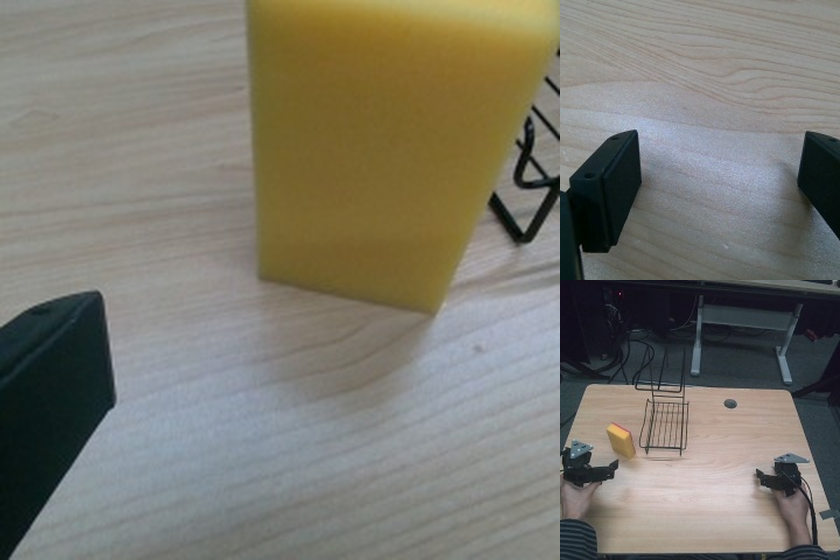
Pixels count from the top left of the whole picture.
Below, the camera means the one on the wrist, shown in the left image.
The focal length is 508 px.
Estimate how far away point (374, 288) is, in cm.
18.4
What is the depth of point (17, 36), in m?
0.281
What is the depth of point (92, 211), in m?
0.211
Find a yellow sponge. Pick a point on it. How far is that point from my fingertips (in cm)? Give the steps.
Where the fingertips would meet: pixel (351, 314), depth ≈ 11.4 cm
Yellow sponge: pixel (397, 141), depth ≈ 13.2 cm
Forward = object depth - fingertip depth = 13.2 - 11.4 = 1.8 cm
Right of the fingertips ≈ 1.4 cm
Down from the fingertips ≈ -4.4 cm
Distance = √(forward² + right² + down²) = √(1.8² + 1.4² + (-4.4)²) = 5.0 cm
